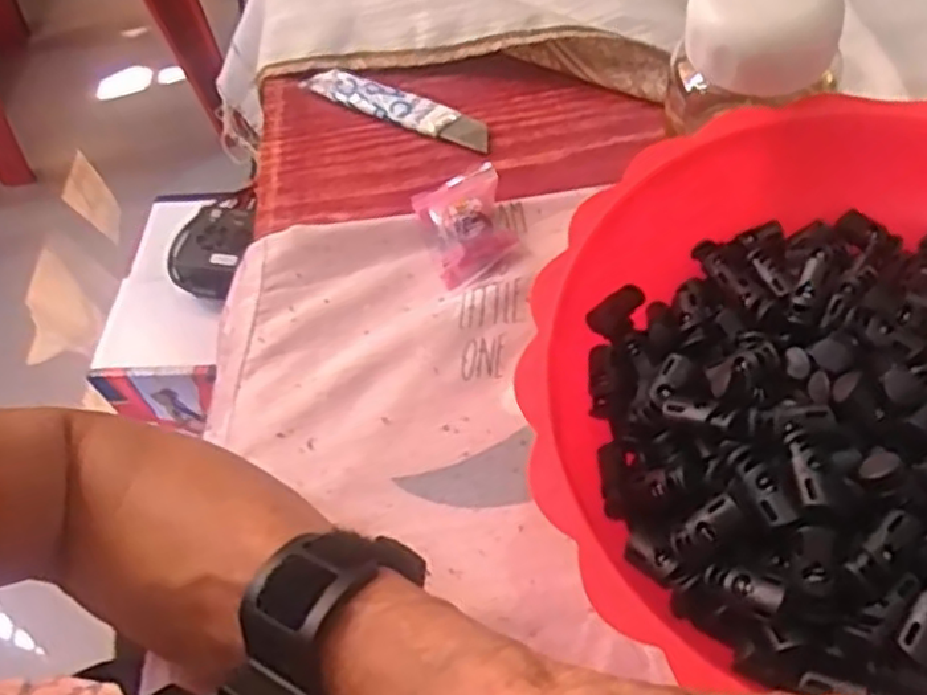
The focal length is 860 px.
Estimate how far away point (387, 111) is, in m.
0.470
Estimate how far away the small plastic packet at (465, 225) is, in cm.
40.9
